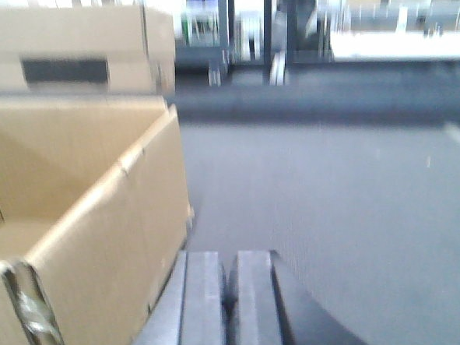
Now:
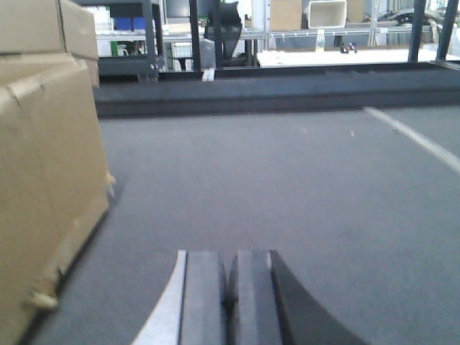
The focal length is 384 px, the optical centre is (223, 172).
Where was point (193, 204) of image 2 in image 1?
[263, 239]
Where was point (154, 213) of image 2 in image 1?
[227, 246]
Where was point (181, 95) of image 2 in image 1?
[253, 104]
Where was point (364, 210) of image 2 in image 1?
[434, 267]
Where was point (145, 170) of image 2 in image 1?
[218, 192]
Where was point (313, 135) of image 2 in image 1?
[386, 160]
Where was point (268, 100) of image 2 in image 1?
[340, 113]
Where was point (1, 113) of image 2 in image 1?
[116, 194]
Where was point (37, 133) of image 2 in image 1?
[140, 196]
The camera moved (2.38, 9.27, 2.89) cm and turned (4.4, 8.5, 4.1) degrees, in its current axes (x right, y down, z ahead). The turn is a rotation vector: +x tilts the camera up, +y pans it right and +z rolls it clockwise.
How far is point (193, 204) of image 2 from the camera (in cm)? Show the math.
In image 1: (263, 239)
Lens distortion: small
Without the rotation = (263, 239) rotated by (-4.4, -8.5, -4.1) degrees = (212, 268)
Parallax in y = 268 − 204 = 64 px
Pixels from centre = 268 − 172 = 96 px
Depth = (focal length × move down − pixels from centre × move ahead) ÷ parallax = (384 × 9.27 − 96 × 2.89) ÷ 64 = (3559.68 − 277.44) ÷ 64 = 3282.24 ÷ 64 = 51.3 cm
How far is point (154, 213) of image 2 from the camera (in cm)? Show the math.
In image 1: (227, 246)
Lens distortion: small
Without the rotation = (227, 246) rotated by (-4.4, -8.5, -4.1) degrees = (176, 279)
Parallax in y = 279 − 213 = 66 px
Pixels from centre = 279 − 172 = 107 px
Depth = (focal length × move down − pixels from centre × move ahead) ÷ parallax = (384 × 9.27 − 107 × 2.89) ÷ 66 = (3559.68 − 309.23) ÷ 66 = 3250.45 ÷ 66 = 49.2 cm
